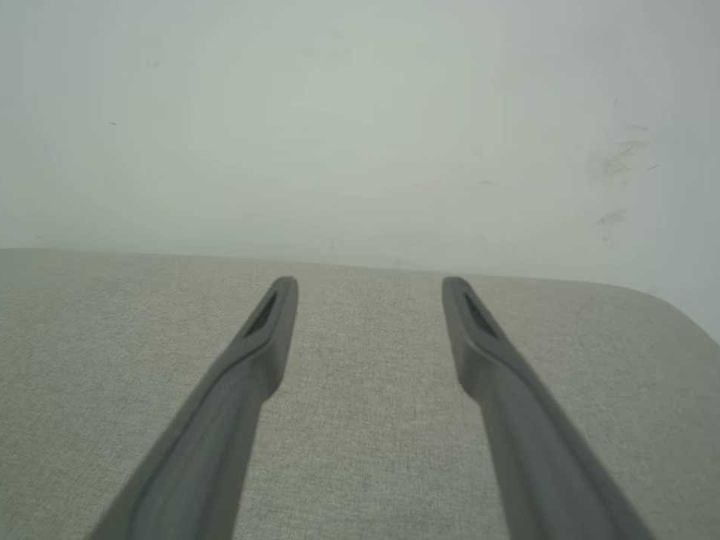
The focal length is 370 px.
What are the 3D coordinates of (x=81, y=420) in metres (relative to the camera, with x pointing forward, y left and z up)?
(0.270, 0.209, -0.113)

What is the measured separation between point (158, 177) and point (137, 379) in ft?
1.590

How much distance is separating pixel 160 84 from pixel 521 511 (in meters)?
0.724

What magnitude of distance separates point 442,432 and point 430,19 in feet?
1.726

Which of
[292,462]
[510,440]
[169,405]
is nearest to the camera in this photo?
[510,440]

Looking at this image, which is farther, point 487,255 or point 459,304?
point 487,255

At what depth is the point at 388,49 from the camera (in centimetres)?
52.3

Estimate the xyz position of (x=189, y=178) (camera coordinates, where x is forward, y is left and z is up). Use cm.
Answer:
(66.2, 31.0, 16.7)

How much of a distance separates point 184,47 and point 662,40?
698 mm

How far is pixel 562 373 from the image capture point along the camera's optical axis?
12.36 inches

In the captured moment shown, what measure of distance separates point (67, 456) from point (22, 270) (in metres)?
0.380

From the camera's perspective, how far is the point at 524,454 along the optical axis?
6.2 cm

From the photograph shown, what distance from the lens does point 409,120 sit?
0.566 meters

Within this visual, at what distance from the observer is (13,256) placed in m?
0.545

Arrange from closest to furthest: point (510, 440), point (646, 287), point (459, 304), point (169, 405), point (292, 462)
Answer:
point (510, 440) < point (459, 304) < point (292, 462) < point (169, 405) < point (646, 287)

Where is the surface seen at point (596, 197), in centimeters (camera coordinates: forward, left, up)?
(58.3, -38.8, 11.9)

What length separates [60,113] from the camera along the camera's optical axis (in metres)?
0.634

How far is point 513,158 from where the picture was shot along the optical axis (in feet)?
1.878

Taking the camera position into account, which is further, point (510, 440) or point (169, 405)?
point (169, 405)

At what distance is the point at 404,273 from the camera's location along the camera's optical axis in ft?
1.595

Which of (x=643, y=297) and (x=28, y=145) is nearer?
(x=643, y=297)

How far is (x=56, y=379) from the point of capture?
304 mm

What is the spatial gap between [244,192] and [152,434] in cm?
48.0
